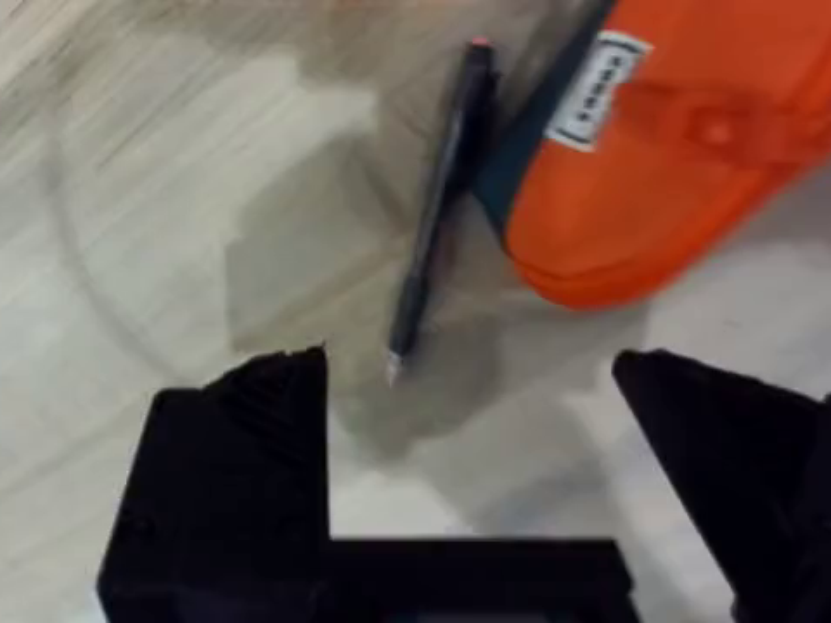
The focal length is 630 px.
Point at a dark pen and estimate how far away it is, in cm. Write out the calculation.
Location: (475, 94)
Edge pixels: (401, 373), (489, 42)
Apparent span = √((489 - 401)² + (373 - 42)²) = 342 px
True span ≈ 14.0 cm
Depth = focal length × true span / apparent span = 630 × 14.0 / 342 = 25.8 cm
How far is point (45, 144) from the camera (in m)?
0.258
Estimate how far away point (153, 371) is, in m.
0.289
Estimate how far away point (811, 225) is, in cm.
26.3
